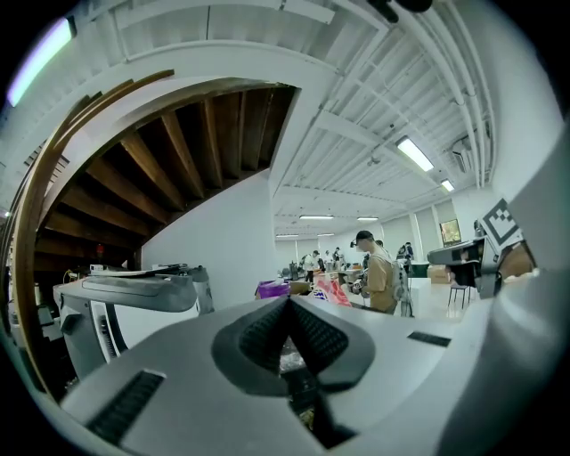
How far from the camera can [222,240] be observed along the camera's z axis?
5.191 feet

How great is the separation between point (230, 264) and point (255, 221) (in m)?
0.66

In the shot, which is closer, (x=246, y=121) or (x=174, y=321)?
(x=174, y=321)

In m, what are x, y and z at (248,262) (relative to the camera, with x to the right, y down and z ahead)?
(-0.474, 0.431, 1.661)

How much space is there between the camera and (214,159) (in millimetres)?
1116

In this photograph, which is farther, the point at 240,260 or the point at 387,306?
the point at 240,260

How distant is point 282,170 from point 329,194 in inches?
64.16

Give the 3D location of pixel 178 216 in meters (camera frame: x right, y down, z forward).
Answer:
(-1.315, -0.145, 1.391)

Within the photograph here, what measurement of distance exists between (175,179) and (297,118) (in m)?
1.30

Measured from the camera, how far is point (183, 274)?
539 millimetres

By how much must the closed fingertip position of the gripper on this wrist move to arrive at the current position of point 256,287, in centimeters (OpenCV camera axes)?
(-39.5, 70.4, 152.8)

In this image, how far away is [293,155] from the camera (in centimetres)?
155.8

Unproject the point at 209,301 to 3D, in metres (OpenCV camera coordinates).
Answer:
(-0.741, 0.709, 1.115)

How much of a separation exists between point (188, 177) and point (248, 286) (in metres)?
1.40

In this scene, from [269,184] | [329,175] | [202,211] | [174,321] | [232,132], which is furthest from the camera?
[329,175]

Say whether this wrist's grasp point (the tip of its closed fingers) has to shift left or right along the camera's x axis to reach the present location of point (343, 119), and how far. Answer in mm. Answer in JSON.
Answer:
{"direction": "right", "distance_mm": 643}

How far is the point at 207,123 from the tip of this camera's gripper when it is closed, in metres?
1.17

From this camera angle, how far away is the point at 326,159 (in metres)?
1.99

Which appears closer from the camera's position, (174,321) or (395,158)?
(174,321)

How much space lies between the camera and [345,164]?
6.882ft

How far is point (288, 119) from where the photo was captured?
1.09 meters

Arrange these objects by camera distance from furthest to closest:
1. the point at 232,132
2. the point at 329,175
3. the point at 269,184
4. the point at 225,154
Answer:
the point at 329,175 > the point at 269,184 > the point at 225,154 > the point at 232,132

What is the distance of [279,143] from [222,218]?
115.3 centimetres

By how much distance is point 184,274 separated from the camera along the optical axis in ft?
1.81

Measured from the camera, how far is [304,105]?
908 mm

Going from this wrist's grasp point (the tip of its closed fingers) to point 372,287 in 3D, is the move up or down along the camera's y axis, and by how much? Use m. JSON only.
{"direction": "down", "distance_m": 0.510}

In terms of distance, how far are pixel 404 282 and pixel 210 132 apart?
6.978ft
